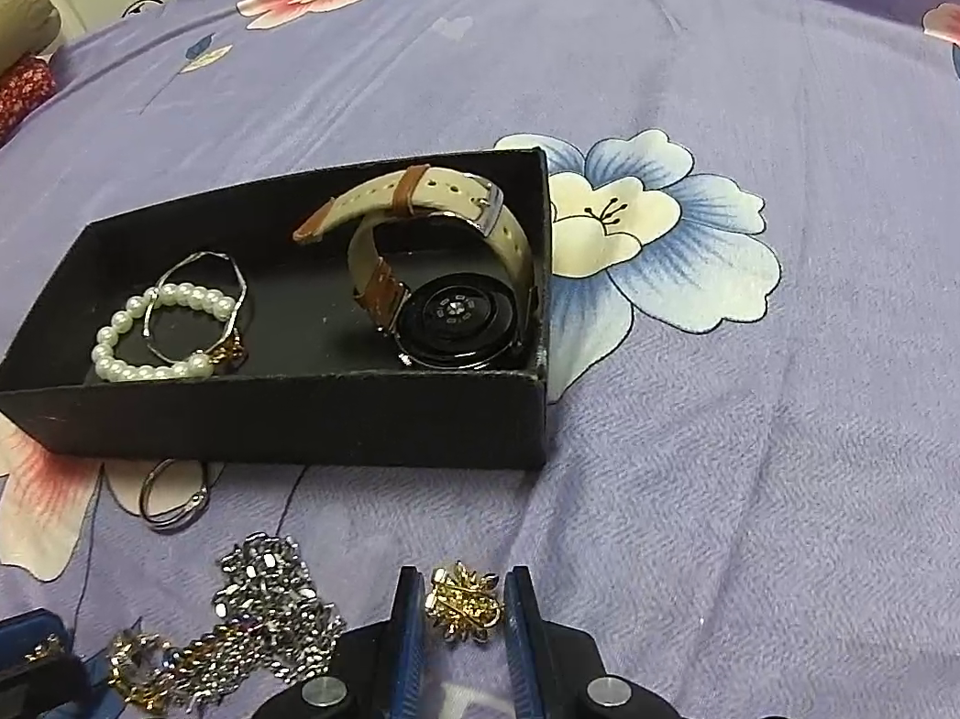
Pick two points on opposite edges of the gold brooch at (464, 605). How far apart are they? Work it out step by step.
Real span ≈ 2.0 cm
Edges: (464, 563), (464, 642)
Span in pixels = 642 - 563 = 79 px
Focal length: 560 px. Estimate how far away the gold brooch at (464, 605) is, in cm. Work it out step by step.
Depth = focal length * real span / span in pixels = 560 * 2.0 / 79 = 14.2 cm
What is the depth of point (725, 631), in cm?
11.8
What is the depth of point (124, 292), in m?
0.23
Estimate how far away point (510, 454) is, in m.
0.15
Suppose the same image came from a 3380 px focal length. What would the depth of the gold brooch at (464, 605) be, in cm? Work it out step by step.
Depth = focal length * real span / span in pixels = 3380 * 2.0 / 79 = 85.6 cm
